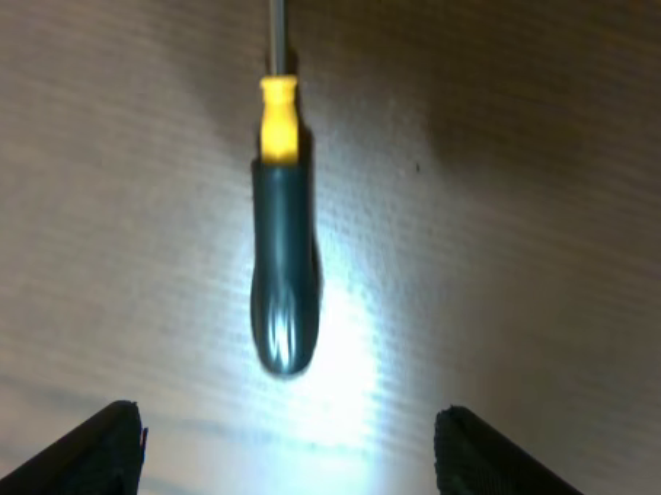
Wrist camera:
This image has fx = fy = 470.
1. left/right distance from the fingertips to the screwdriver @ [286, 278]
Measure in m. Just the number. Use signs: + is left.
+0.001
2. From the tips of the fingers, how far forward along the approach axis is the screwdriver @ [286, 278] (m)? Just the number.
0.068
